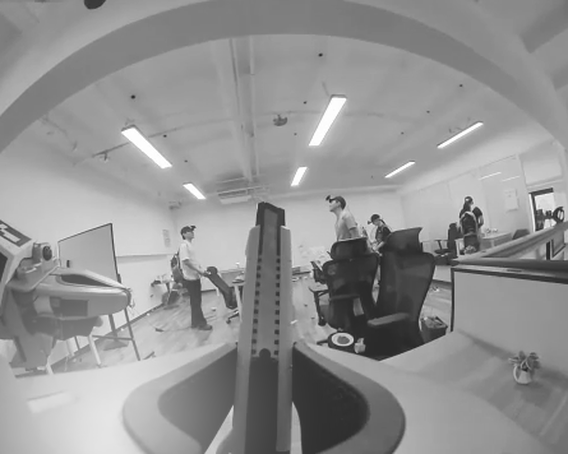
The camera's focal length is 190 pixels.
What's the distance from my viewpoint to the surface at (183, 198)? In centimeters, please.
593 centimeters

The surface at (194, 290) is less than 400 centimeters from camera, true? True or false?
true

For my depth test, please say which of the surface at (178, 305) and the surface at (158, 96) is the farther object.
the surface at (178, 305)

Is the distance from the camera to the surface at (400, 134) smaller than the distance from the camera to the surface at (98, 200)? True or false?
false

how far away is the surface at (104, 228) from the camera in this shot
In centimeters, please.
175 centimeters

